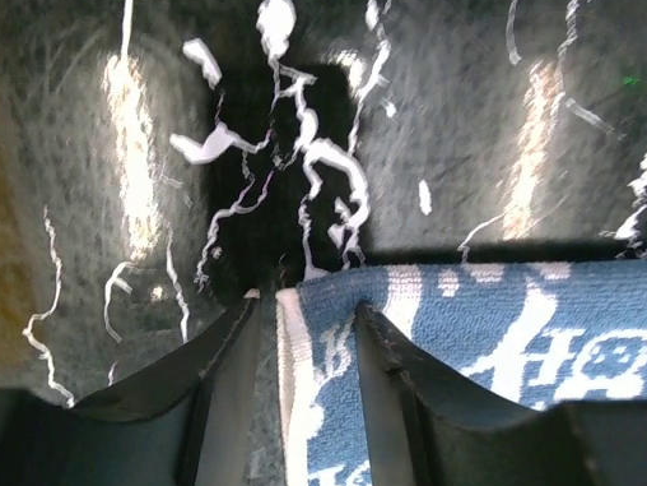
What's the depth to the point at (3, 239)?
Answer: 5.2 inches
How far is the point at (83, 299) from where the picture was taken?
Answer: 5.6 inches
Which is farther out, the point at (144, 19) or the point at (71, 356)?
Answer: the point at (71, 356)
